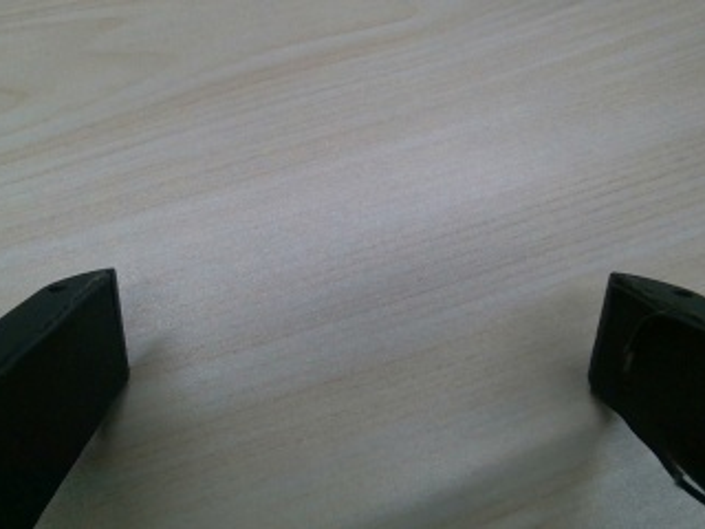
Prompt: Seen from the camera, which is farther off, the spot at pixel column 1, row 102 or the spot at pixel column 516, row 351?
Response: spot at pixel column 1, row 102

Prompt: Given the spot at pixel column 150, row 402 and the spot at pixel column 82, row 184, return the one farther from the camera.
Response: spot at pixel column 82, row 184

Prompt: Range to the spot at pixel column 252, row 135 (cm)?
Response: 13

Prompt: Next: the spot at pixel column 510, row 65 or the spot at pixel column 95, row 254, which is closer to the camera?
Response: spot at pixel column 95, row 254

